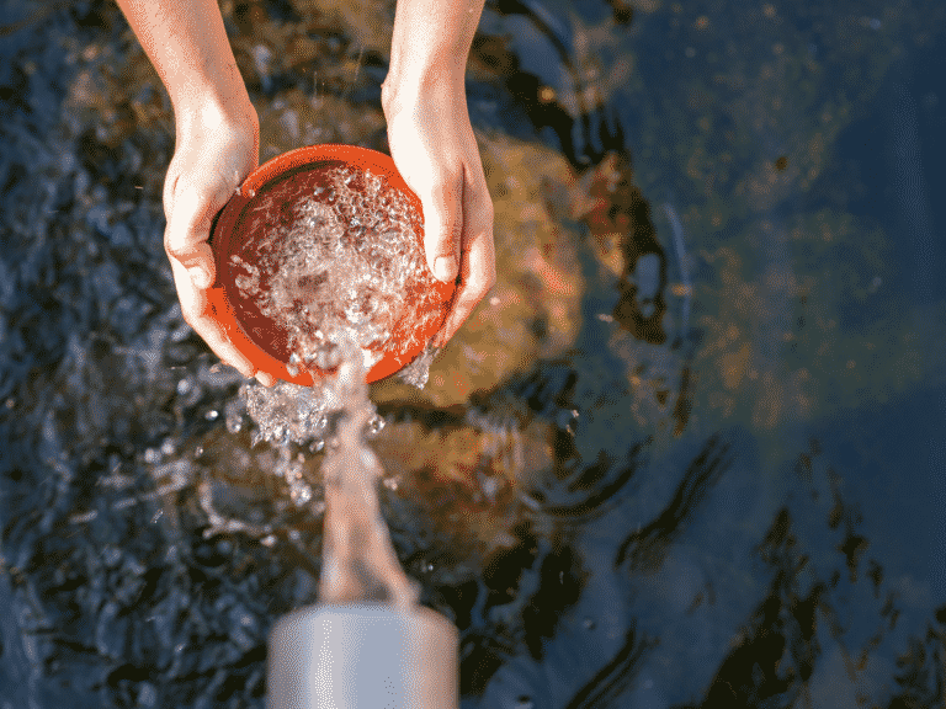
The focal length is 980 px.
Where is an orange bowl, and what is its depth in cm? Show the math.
Position in the image: (270, 256)
Edge pixels: (217, 216), (448, 307)
Span in the image = √((448 - 217)² + (307 - 216)²) = 248 px
Actual span ≈ 15.0 cm
Distance from the camera = focal length · actual span / span in the image = 980 · 15.0 / 248 = 59.3 cm
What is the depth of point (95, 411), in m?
0.719
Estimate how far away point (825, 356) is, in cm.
72.7
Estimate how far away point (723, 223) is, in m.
0.739
